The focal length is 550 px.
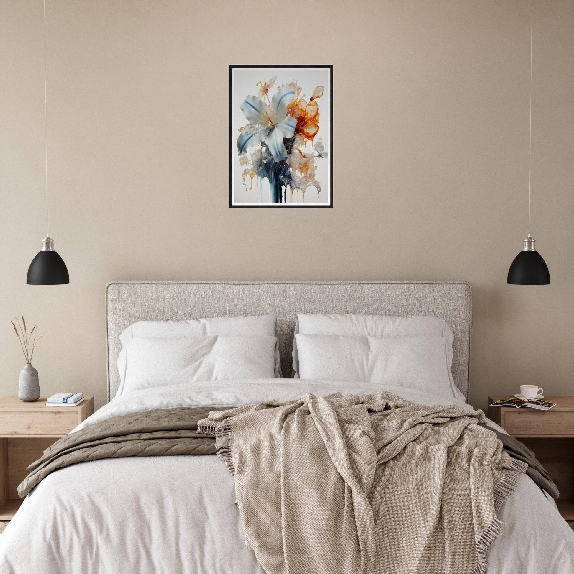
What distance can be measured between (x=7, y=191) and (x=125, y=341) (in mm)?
1249

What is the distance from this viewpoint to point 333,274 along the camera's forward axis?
3537mm

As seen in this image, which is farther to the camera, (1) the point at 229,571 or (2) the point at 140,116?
(2) the point at 140,116

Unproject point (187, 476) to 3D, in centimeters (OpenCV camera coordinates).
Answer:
(-33, 63, 181)

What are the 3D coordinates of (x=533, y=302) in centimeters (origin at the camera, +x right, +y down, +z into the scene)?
(160, 10, 356)

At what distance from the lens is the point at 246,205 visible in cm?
352

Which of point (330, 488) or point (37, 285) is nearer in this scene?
point (330, 488)

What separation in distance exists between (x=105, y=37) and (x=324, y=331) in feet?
7.58

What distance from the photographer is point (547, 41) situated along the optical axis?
11.5 ft

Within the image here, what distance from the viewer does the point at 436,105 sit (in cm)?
350

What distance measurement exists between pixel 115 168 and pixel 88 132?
0.29 m

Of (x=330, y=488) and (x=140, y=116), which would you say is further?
(x=140, y=116)

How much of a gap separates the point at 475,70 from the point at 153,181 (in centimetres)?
217

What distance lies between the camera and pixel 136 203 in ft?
11.5

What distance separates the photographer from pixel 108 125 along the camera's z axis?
348 centimetres

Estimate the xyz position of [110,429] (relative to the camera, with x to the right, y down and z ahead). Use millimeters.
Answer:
(-678, 549, 2102)

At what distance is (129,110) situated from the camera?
3.48 metres

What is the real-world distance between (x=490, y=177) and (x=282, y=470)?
2.55m

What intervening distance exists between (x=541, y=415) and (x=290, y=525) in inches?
81.6

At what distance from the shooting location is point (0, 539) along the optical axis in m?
1.74

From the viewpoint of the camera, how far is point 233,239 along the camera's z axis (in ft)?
11.6
